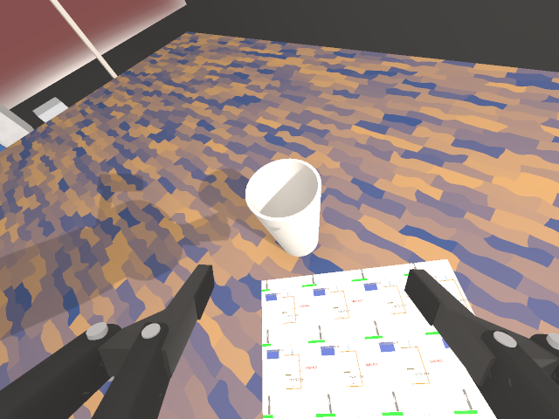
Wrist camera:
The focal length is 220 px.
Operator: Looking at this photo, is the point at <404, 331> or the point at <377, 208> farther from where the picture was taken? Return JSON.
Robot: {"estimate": "point at <377, 208>"}
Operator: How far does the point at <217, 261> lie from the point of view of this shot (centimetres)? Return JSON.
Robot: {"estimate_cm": 30.1}
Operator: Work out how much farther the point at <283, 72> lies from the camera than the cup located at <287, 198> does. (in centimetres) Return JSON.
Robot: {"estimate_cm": 27.1}
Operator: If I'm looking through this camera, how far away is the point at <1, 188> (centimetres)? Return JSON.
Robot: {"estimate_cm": 53.0}
